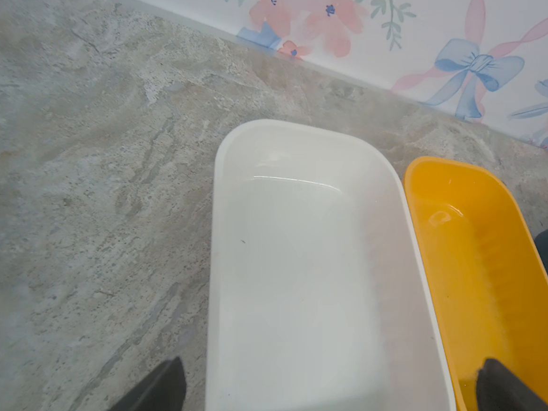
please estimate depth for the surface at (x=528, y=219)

41.9 cm

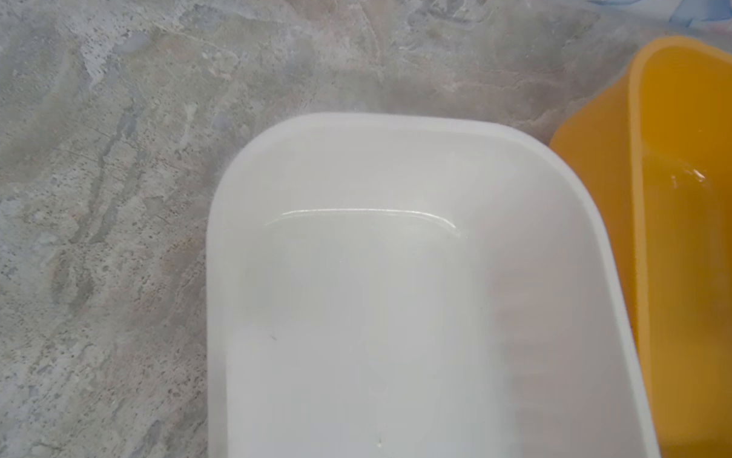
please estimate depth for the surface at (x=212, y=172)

20.0 cm

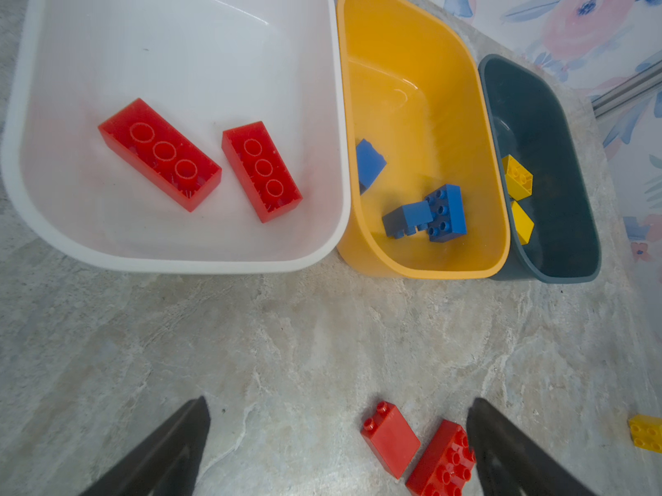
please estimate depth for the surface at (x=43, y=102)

13.5 cm

